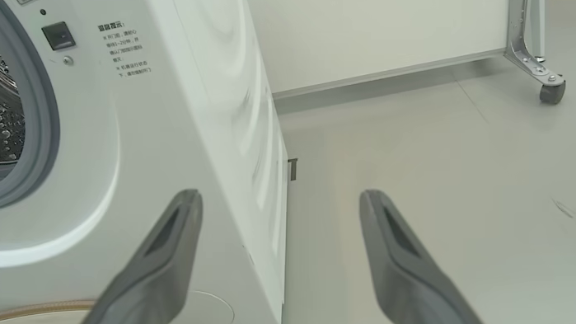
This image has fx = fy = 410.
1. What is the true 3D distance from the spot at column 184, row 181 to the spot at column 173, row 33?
I'd say 0.141 meters.
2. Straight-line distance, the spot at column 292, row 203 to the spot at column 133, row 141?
Roughly 0.465 meters in a straight line.
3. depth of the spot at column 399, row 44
The camera is 0.964 meters from the spot at column 399, row 44.
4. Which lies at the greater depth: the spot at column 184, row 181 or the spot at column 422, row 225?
The spot at column 422, row 225, it's more distant.
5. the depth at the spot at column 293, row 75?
It's about 1.001 meters away.
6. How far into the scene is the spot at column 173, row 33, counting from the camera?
The depth is 0.332 meters.
